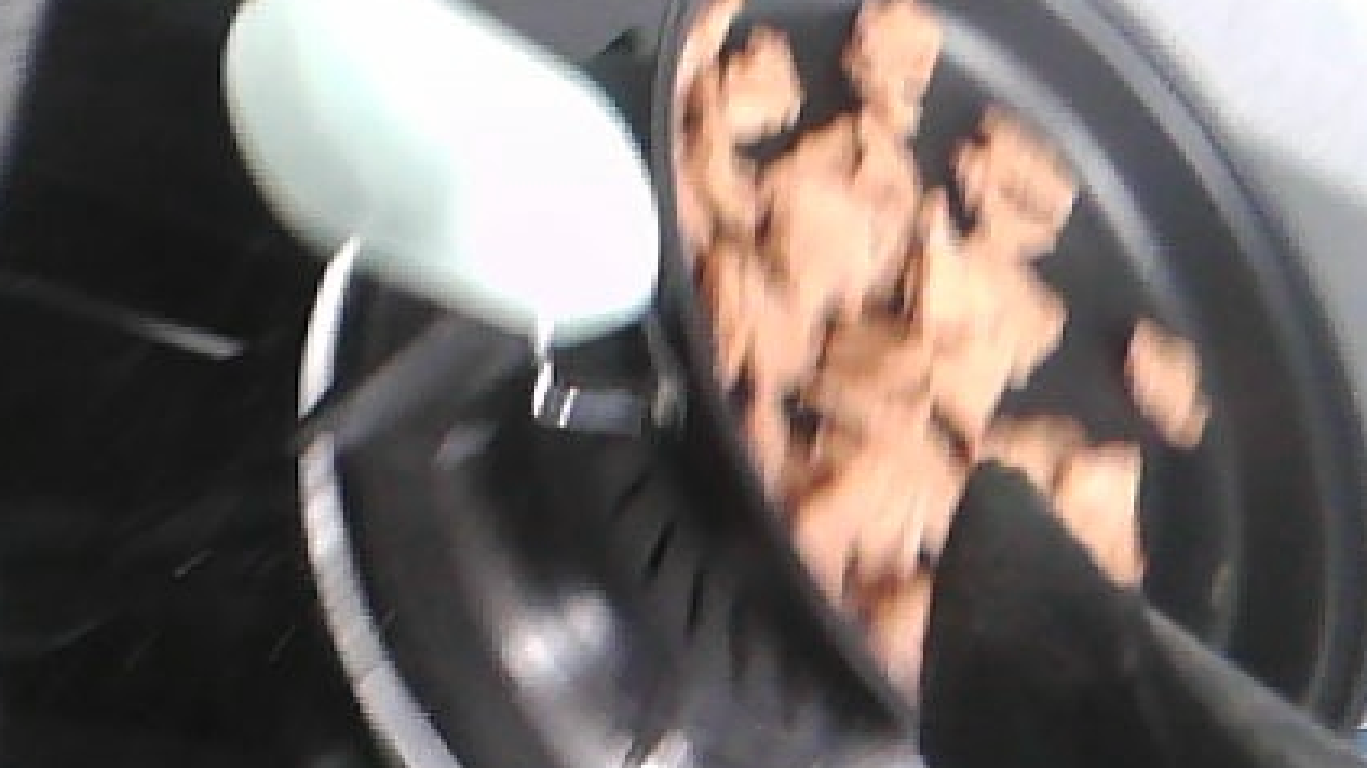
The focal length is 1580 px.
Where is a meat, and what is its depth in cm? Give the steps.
Location: (1161, 364)
Endpoints: (1151, 321), (1177, 444)
Apparent size = √((1177 − 1151)² + (444 − 321)²) = 126 px
Physical size ≈ 2.5 cm
Depth = focal length × physical size ÷ apparent size = 1580 × 2.5 ÷ 126 = 31.3 cm
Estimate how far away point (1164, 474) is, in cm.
30.3
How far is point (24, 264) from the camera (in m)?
0.266
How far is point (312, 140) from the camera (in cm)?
15.8
